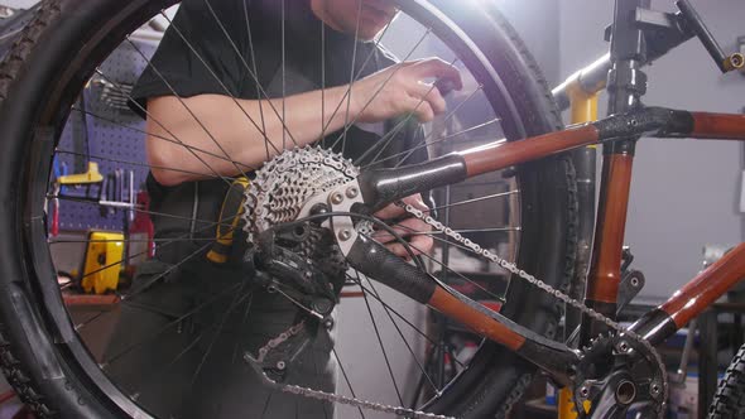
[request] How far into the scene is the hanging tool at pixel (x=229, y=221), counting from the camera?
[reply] approx. 45.0 in
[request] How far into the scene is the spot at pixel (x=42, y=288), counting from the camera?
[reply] approx. 40.6 in
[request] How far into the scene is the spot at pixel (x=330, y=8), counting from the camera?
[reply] approx. 48.9 in
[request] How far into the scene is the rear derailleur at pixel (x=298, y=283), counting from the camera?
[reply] approx. 40.3 in
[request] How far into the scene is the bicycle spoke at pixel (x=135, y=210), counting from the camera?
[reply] approx. 49.7 in
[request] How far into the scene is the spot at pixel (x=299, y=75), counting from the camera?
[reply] approx. 48.8 in
